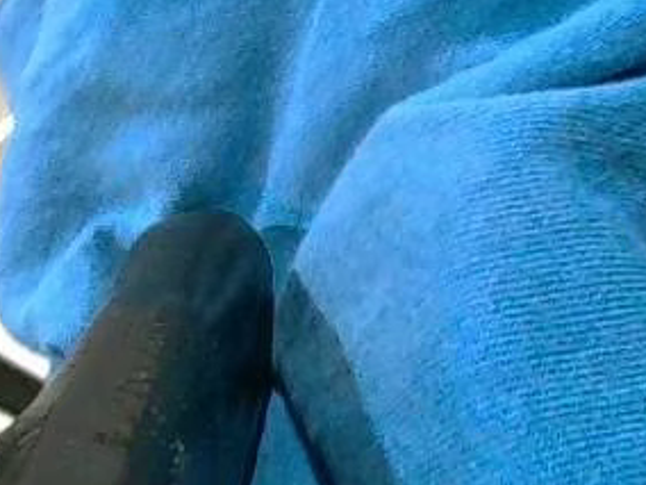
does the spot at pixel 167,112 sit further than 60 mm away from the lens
yes
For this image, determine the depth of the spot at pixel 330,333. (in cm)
approximately 8.7 cm
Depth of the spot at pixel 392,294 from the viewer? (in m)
approximately 0.080 m
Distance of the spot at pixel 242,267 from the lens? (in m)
approximately 0.091 m
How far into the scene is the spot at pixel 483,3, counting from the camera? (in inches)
approximately 3.6 in
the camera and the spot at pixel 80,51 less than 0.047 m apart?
no
